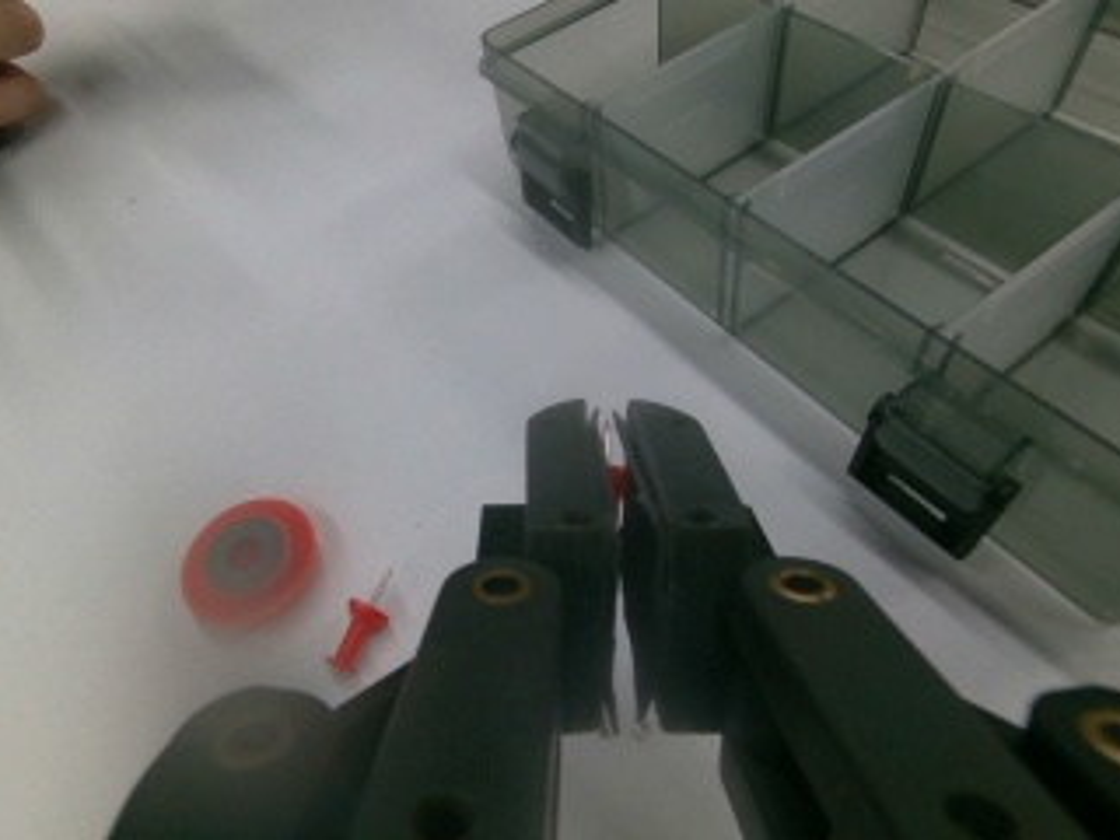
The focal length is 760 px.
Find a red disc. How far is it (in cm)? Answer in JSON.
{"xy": [250, 554], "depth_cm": 15.9}
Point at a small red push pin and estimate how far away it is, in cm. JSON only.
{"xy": [369, 621], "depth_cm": 15.1}
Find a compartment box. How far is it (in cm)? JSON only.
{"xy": [946, 187], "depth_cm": 18.6}
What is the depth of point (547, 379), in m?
0.19
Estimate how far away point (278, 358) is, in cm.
20.4
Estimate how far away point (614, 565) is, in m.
0.08
